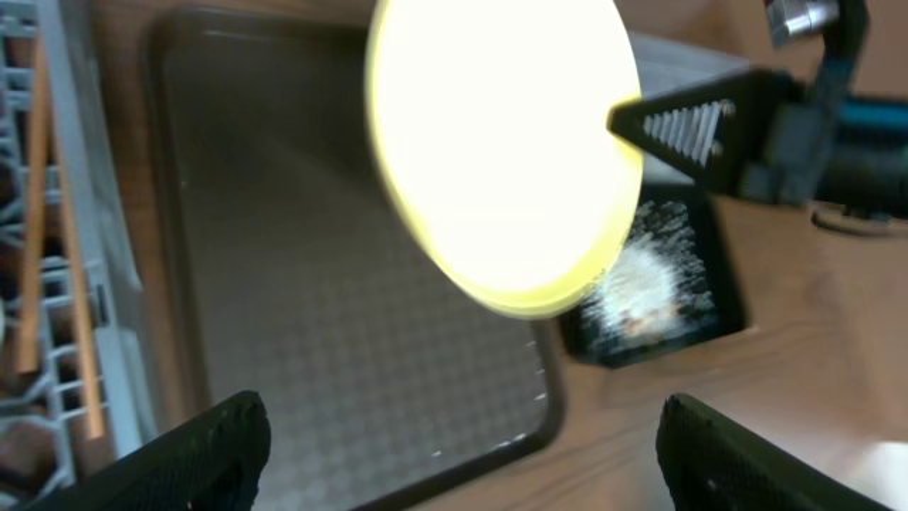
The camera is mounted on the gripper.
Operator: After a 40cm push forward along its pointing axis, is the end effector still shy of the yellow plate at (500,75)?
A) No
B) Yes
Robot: A) No
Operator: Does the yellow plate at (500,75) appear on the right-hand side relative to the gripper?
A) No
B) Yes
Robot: B) Yes
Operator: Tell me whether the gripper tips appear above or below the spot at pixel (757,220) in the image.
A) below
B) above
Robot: A) below
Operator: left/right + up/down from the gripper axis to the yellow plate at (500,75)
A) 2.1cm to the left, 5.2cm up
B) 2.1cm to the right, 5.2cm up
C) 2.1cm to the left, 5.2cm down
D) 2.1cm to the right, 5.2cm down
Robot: B) 2.1cm to the right, 5.2cm up
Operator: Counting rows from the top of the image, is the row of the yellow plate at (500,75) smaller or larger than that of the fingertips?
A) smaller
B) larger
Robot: A) smaller
